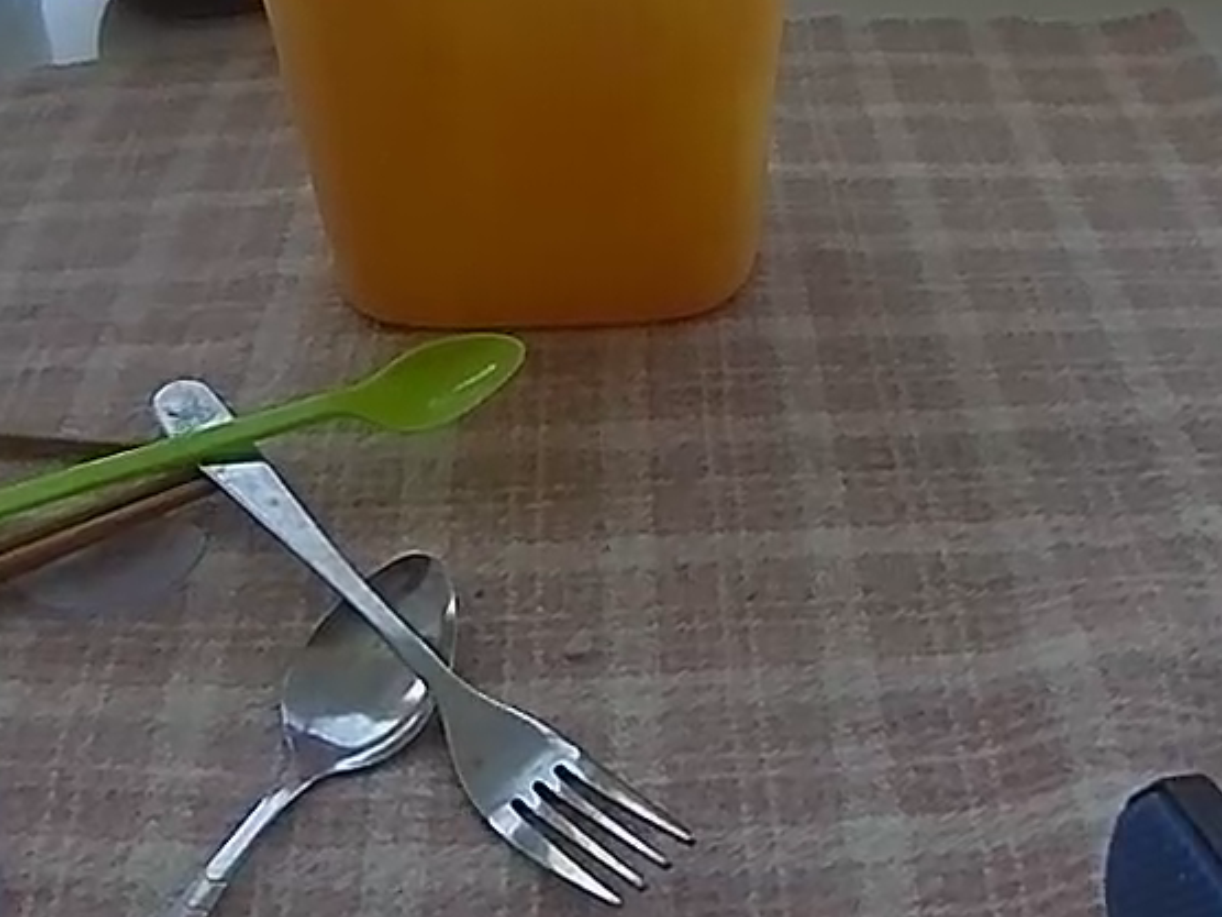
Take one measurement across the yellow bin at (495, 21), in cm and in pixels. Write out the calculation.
Real size ≈ 12.2 cm
Endpoints: (271, 21), (781, 21)
Size in pixels = 781 − 271 = 510 px
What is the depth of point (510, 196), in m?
0.337
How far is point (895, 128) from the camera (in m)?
0.445
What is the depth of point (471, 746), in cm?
26.7
